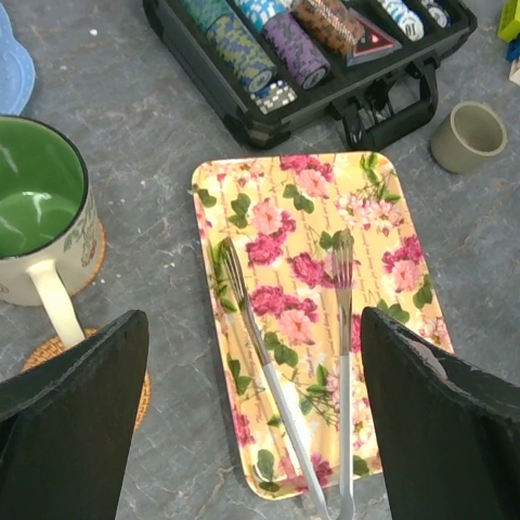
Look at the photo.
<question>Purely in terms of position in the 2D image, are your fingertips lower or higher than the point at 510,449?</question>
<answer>Higher.</answer>
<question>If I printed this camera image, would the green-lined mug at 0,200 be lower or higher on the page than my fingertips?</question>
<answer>Higher.</answer>
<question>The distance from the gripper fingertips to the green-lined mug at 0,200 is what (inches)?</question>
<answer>12.2 in.</answer>
